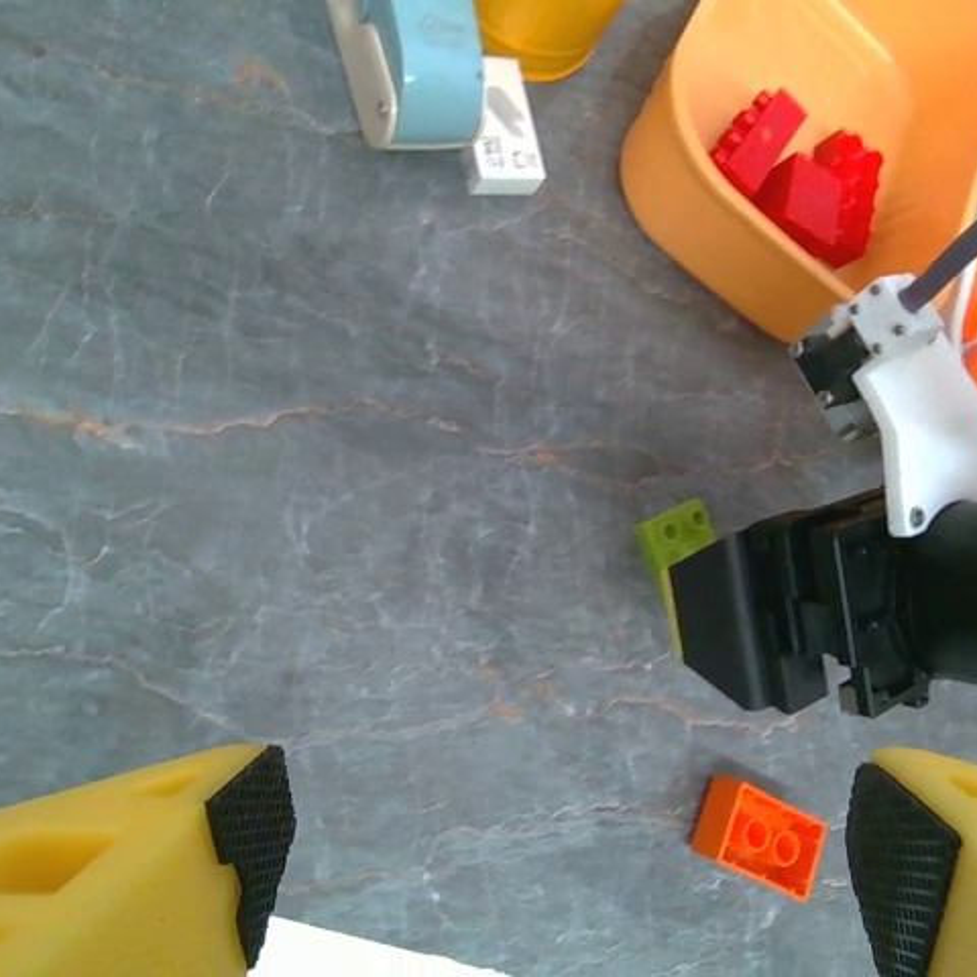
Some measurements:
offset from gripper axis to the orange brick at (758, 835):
right by 76 millimetres, down by 193 millimetres
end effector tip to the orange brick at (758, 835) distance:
262 millimetres
